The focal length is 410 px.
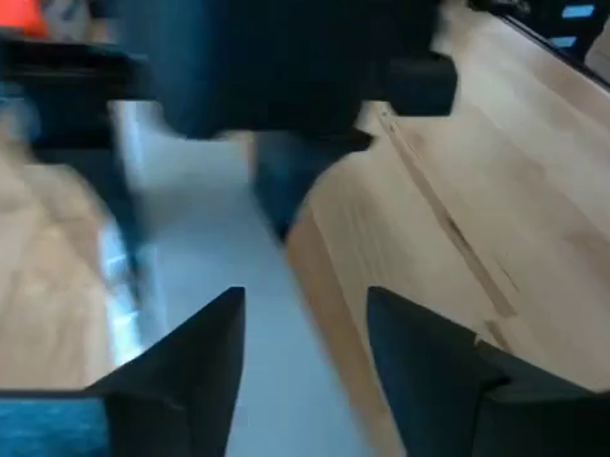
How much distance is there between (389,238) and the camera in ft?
0.838

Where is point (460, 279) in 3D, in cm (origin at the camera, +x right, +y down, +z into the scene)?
(8.7, 2.9, 23.8)

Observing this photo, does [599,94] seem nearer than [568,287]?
No

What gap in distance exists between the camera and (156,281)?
13.8 cm

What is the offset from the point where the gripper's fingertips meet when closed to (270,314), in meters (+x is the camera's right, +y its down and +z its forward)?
(-0.013, 0.009, 0.028)

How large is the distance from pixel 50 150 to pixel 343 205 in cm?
18.9

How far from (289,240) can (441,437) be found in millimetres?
182

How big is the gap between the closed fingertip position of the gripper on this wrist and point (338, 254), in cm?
13.5

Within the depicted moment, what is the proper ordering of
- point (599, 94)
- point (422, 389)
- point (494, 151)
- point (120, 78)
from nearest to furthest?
point (422, 389) → point (120, 78) → point (494, 151) → point (599, 94)

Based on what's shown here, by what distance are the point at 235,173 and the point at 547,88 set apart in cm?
35.4

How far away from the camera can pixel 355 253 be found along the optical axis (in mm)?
245

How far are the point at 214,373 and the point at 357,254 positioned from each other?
18.8 cm

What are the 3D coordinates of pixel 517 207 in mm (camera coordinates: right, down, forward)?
(140, -14, 284)

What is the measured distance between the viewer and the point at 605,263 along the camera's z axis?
25.6 centimetres

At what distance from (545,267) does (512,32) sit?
362mm

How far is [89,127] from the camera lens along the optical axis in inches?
4.67

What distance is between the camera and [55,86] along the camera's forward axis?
0.365 feet

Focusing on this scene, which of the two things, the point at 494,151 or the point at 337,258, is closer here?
the point at 337,258

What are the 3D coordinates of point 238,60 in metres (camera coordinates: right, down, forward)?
(-0.013, -0.032, 0.077)

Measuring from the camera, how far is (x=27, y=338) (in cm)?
19.0

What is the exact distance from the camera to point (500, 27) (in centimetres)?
50.3

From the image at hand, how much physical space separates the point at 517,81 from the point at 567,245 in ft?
0.701

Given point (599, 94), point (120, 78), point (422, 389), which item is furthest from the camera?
point (599, 94)

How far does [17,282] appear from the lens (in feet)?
0.693

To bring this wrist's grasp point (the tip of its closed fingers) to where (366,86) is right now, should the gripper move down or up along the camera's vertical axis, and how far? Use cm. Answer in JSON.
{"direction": "up", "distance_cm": 5.1}

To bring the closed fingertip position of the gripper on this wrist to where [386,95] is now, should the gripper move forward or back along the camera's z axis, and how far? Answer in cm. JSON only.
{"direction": "forward", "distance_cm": 3.1}

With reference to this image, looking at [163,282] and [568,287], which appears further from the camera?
[568,287]
